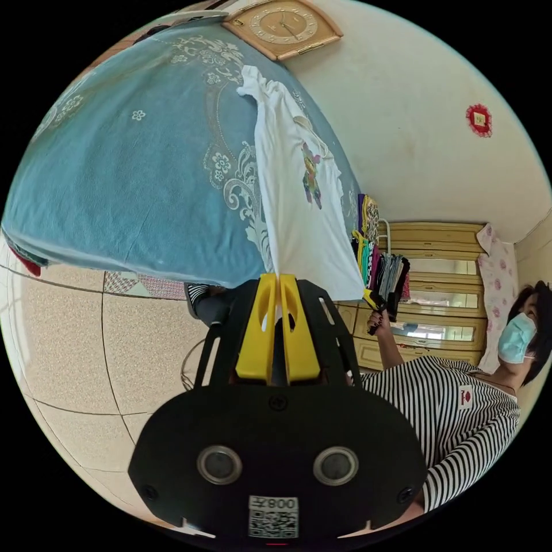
closest between the point at <150, 240> and the point at <205, 157>	point at <150, 240>
estimated 3D distance, the point at <205, 157> to the point at <187, 248> (cm)	20.1
the point at <161, 257> → the point at <401, 190> length (cm)	225.1
